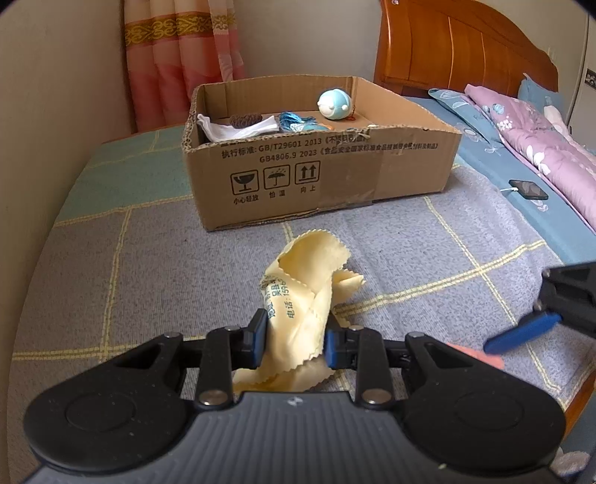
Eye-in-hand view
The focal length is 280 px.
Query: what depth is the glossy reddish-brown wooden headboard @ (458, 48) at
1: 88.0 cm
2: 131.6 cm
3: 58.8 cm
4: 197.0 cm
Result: 1
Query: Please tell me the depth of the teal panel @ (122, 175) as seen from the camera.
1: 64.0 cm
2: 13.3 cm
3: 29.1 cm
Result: 3
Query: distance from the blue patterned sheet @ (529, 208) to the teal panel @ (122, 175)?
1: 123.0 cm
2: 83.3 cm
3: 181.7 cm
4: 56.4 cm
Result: 2
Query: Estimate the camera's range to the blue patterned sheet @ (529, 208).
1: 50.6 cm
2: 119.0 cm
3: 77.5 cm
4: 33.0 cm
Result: 1
